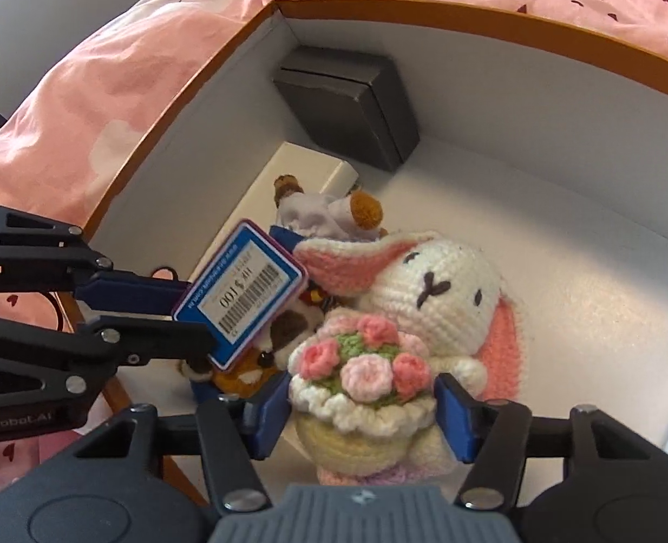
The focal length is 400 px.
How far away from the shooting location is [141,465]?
6.2cm

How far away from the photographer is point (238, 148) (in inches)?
9.93

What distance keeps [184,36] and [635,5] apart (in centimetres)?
43.5

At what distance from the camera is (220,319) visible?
6.95 inches

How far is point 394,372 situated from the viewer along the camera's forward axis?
128mm

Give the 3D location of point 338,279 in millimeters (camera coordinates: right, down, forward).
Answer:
(2, 3, 174)

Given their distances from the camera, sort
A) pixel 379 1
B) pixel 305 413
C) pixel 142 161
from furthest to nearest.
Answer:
pixel 142 161
pixel 379 1
pixel 305 413

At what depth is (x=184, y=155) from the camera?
22.4 centimetres

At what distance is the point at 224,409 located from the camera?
0.095 metres

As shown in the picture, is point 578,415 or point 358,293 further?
point 358,293

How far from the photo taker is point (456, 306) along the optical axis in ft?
0.484

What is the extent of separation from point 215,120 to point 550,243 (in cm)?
20.8

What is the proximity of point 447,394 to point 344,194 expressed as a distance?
0.166 m

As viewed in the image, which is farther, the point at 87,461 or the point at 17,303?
the point at 17,303

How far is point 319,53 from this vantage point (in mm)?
227

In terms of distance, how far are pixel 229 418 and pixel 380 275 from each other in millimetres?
100

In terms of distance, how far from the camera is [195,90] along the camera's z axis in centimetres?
20.8

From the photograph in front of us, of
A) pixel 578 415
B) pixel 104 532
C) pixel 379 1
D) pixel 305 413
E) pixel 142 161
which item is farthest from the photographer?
pixel 142 161

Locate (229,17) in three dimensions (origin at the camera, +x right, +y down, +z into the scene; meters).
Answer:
(-0.117, -0.272, 0.364)

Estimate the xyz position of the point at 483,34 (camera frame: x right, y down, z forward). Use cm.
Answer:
(6.3, -10.5, 14.8)

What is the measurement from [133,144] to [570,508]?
1.283 ft

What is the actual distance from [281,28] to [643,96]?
209 millimetres

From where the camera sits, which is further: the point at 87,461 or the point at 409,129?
the point at 409,129
